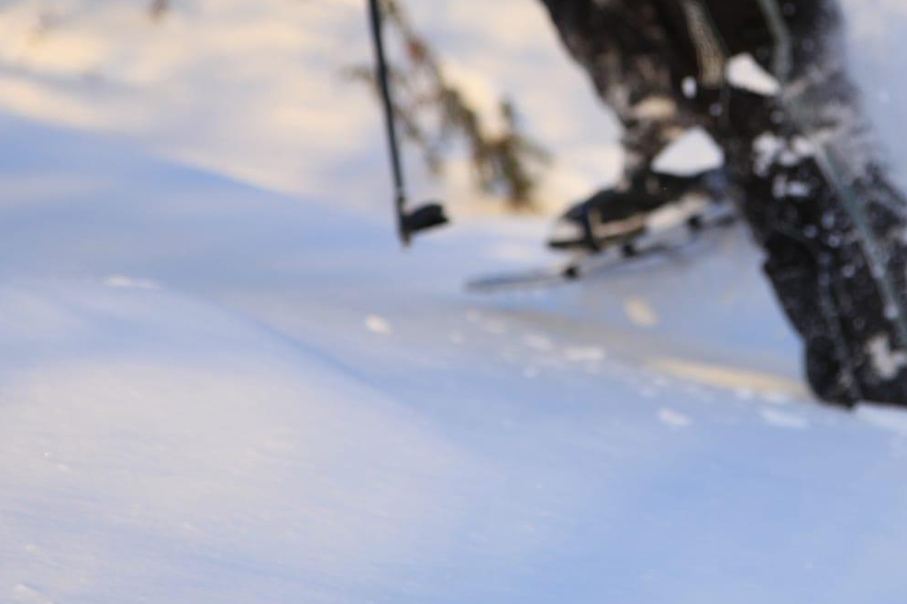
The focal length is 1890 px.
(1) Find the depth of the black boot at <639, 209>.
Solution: Roughly 2.168 m.
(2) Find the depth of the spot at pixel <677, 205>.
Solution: Roughly 2.174 m.
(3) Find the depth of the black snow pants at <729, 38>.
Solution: Roughly 1.907 m.
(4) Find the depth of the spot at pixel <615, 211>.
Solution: Roughly 2.164 m.
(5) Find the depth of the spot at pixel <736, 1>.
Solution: Roughly 1.889 m.
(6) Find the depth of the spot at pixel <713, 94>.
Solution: Roughly 1.937 m.
